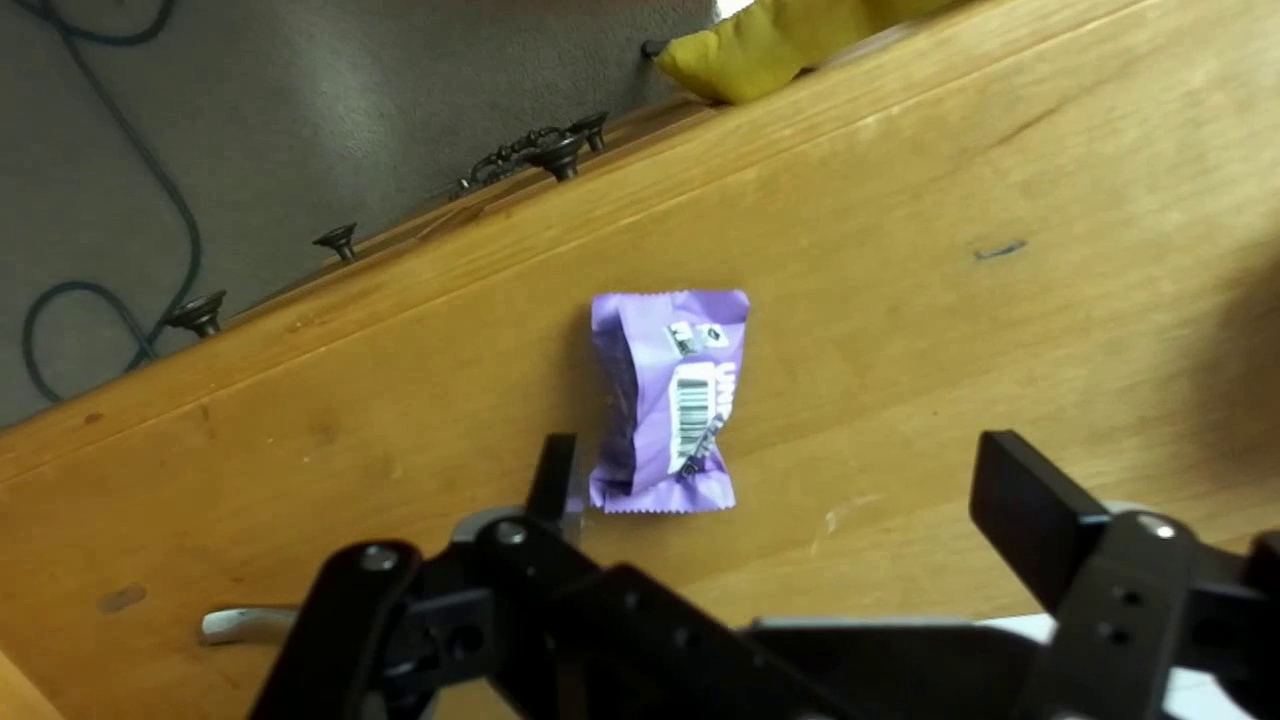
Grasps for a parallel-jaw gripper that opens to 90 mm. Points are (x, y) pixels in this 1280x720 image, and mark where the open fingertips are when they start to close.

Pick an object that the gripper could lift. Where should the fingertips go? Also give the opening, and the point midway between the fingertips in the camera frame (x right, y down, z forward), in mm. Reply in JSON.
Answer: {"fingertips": [[615, 261], [718, 516]], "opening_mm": 90, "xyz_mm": [8, 10, 221]}

